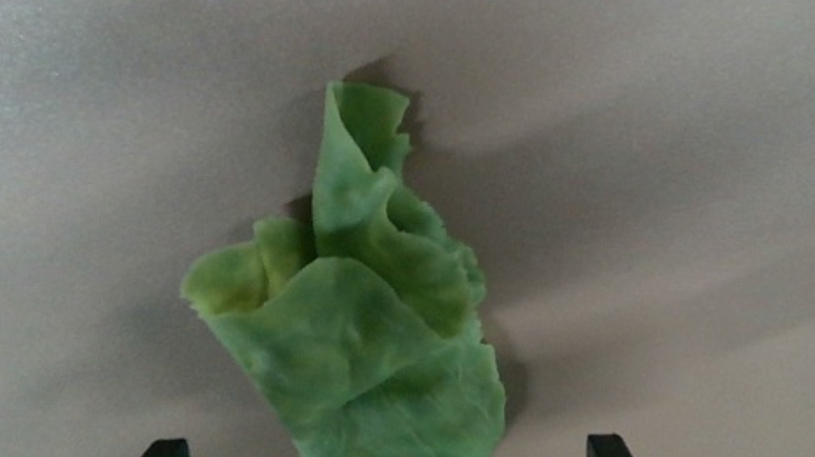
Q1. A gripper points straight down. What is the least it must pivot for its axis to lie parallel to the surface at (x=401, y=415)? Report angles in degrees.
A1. 83

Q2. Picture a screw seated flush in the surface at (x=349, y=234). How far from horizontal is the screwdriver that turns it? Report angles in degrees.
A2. 64

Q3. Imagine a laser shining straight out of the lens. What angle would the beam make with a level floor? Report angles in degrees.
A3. 63

